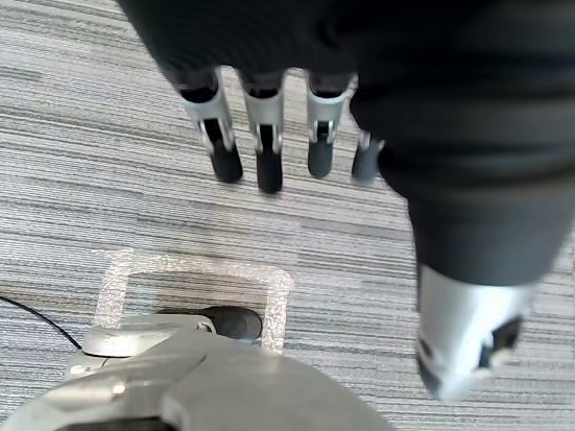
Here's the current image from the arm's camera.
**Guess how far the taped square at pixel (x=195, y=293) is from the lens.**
57.3 centimetres

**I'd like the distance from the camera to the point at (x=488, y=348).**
6.7 centimetres

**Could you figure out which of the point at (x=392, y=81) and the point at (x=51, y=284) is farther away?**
The point at (x=51, y=284)

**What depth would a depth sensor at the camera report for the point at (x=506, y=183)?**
4.4 centimetres

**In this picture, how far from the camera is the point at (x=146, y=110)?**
61.8 centimetres

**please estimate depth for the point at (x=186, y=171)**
61.1 centimetres

